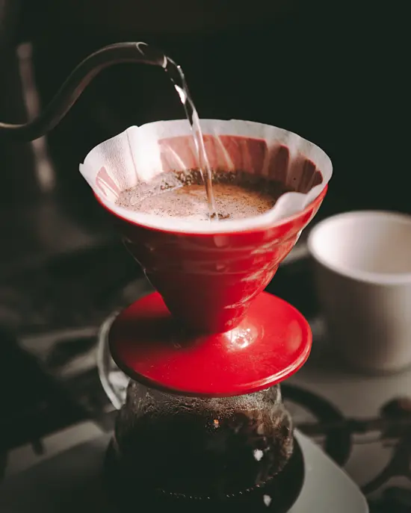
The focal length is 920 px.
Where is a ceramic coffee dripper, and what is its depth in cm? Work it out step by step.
Location: (220, 248)
Endpoints: (87, 181), (300, 230)
Apparent size = sqrt((300 - 87)^2 + (230 - 181)^2) = 219 px
True size ≈ 10.4 cm
Distance from the camera = focal length * true size / apparent size = 920 * 10.4 / 219 = 43.7 cm
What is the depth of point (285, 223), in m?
0.407
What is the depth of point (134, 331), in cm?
48.2
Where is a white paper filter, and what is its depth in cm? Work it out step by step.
Location: (221, 153)
Endpoints: (80, 164), (331, 166)
Apparent size = sqrt((331 - 80)^2 + (166 - 164)^2) = 251 px
True size ≈ 12.6 cm
Distance from the camera = focal length * true size / apparent size = 920 * 12.6 / 251 = 46.2 cm
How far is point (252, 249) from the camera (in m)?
0.412
